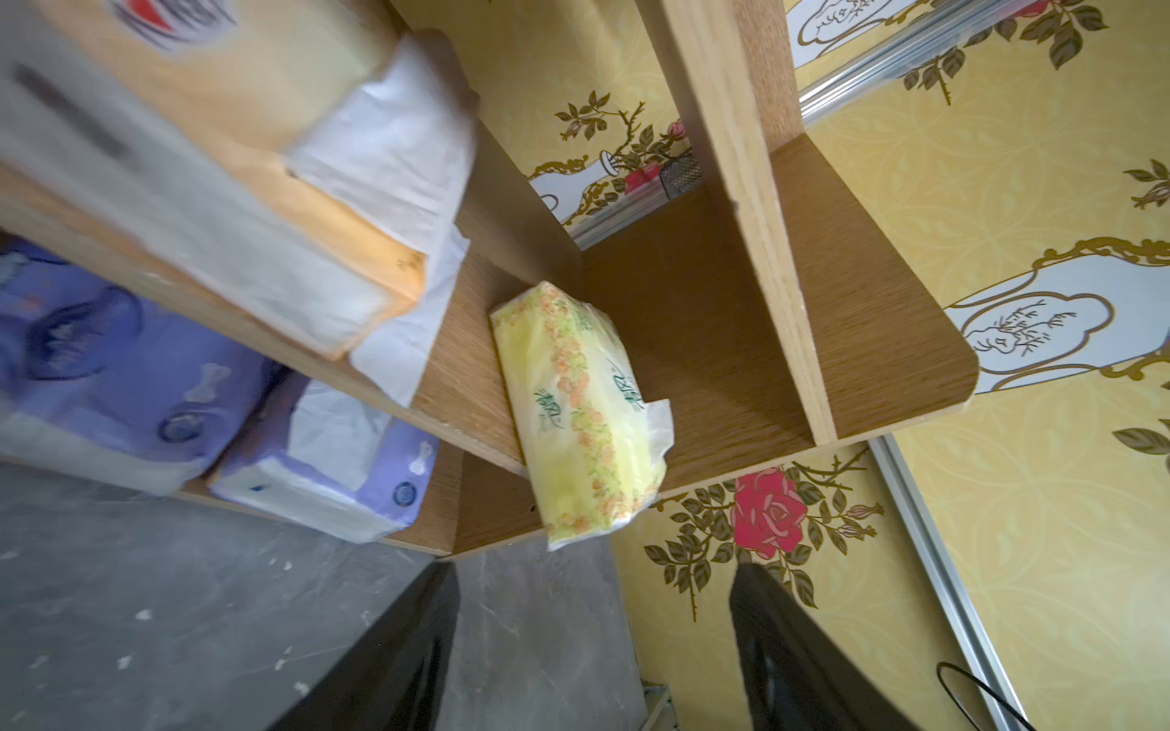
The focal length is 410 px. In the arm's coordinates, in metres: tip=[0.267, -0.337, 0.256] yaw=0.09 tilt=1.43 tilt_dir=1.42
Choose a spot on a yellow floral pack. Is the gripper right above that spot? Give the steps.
Yellow floral pack: at (578, 418)
Going straight down, the gripper lands at: (109, 702)
Error right in the image ≈ 0.049 m
Error up in the image ≈ 0.095 m
Image right, in the arm's axes = (cos(yaw), sin(yaw)) = (cos(0.09), sin(0.09)) = (0.996, 0.090)
Image up, in the arm's axes = (-sin(yaw), cos(yaw)) = (-0.090, 0.996)
Move = error right · image right + error up · image up = 0.049 · (0.996, 0.090) + 0.095 · (-0.090, 0.996) = (0.040, 0.099) m
Target = tip + move = (0.267, -0.337) + (0.040, 0.099) = (0.307, -0.238) m
Distance to move = √(0.040² + 0.099²) = 0.107 m
Lined up (within 0.02 m)? 0.107 ≥ 0.02, so no
